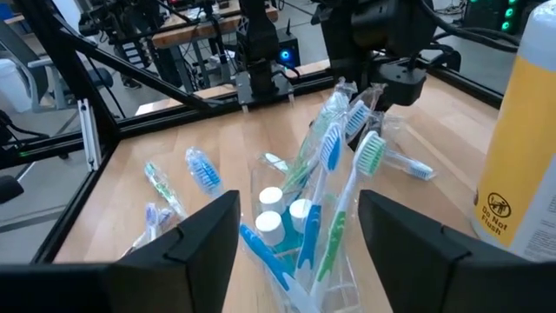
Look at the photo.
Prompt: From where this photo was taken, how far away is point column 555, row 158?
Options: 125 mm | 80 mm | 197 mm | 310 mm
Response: 197 mm

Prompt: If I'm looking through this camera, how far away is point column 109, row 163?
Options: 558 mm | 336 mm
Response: 558 mm

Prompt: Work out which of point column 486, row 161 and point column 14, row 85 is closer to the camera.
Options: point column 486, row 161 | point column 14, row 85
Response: point column 486, row 161

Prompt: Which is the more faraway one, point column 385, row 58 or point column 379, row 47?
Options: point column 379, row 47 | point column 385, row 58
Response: point column 385, row 58

